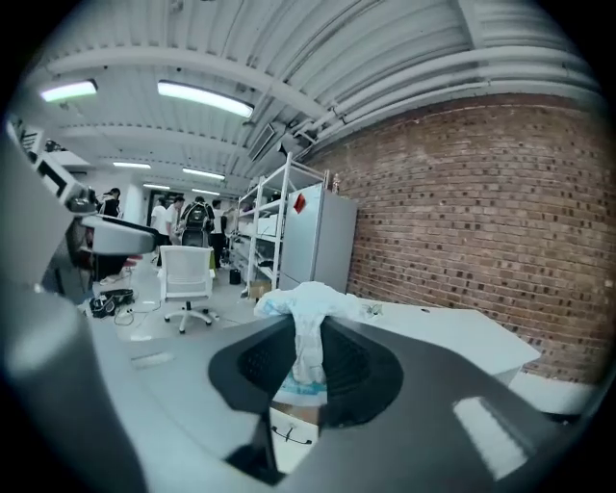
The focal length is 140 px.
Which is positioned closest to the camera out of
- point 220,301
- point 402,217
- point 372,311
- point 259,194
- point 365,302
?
point 372,311

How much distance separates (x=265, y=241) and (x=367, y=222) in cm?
175.8

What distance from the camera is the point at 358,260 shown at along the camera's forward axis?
4.626 ft

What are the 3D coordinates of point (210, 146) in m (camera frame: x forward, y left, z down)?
(2.287, 2.067, -2.007)

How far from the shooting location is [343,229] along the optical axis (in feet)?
4.218

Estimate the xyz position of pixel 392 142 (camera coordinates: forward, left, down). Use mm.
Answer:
(1119, -780, -989)

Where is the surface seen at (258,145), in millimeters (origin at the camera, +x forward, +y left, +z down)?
(2103, 892, -1674)

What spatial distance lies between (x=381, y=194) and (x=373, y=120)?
2.893 feet

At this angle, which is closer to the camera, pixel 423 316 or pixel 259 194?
pixel 423 316

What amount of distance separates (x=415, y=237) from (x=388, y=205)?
1.213 ft

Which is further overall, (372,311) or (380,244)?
(380,244)

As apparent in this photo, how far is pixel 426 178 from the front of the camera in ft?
2.988

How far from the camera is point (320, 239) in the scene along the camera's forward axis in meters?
1.127

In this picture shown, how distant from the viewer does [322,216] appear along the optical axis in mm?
1116

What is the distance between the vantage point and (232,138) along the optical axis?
2238 mm

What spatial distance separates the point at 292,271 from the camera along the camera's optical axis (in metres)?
1.303

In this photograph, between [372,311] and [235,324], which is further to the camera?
[235,324]

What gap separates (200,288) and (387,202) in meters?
1.890

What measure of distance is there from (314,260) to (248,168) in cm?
358.6

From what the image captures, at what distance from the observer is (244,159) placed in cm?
296.8

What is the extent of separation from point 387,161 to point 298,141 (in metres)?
1.361

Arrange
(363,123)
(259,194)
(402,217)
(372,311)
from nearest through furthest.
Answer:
(372,311) < (402,217) < (363,123) < (259,194)

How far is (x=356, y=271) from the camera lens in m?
1.420
